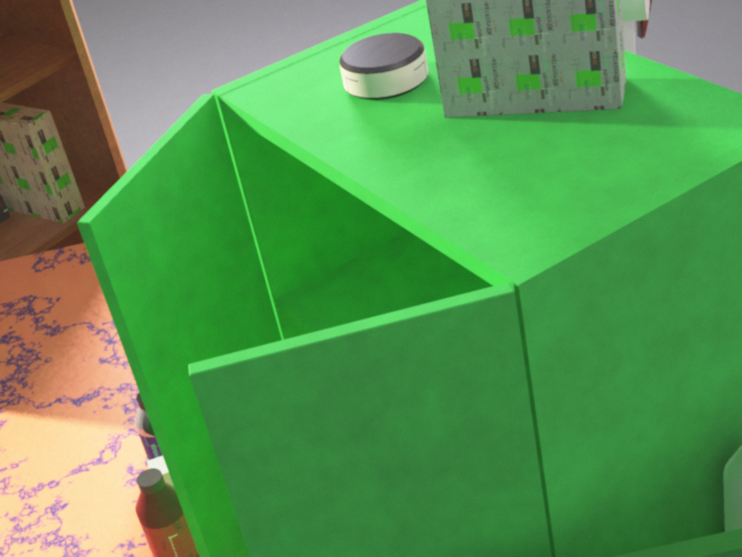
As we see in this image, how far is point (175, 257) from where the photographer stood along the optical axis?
124.3 cm

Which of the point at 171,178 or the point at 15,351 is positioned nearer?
the point at 171,178

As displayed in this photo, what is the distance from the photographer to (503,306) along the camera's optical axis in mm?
916

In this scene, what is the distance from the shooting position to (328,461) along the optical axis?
96.5 centimetres

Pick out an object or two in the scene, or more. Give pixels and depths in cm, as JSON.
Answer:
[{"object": "bottle", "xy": [162, 517], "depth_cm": 143.0}]

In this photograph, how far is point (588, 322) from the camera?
0.976m

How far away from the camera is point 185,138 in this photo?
4.084 ft

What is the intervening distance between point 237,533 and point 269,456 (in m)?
0.481

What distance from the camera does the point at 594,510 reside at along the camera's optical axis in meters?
1.082

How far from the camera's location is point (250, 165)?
133.7cm

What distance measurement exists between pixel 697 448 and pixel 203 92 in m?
3.328

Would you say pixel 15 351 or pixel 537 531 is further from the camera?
pixel 15 351

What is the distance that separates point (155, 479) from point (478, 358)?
61.1 cm

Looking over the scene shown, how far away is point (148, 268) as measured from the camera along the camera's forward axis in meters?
1.201

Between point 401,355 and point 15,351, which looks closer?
point 401,355

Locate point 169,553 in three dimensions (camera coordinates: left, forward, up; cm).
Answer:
(23.6, 146.1, -32.2)

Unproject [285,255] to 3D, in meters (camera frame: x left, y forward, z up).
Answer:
(0.097, 1.411, 0.026)

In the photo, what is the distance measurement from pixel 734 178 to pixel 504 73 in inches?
9.01
